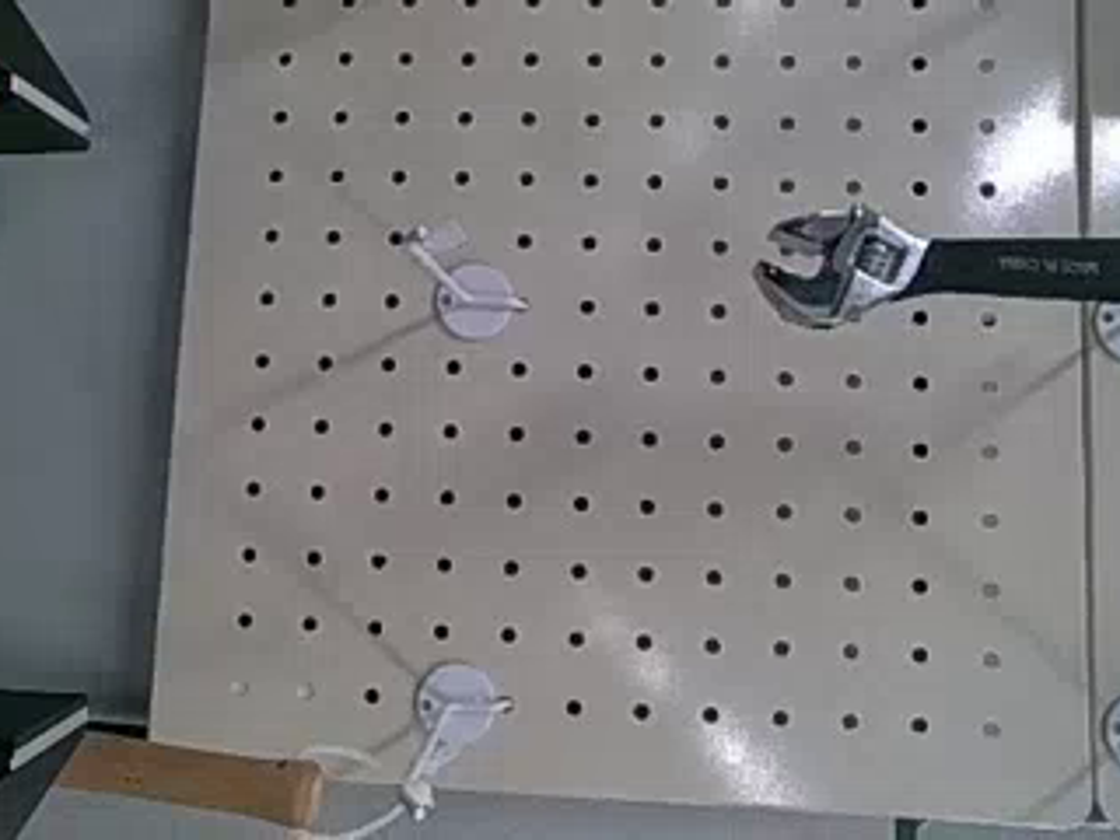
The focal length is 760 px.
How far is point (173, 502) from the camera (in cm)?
34.2
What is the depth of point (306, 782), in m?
0.237
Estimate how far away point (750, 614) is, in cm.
32.3
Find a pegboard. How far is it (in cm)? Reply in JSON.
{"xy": [722, 516], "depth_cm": 32.7}
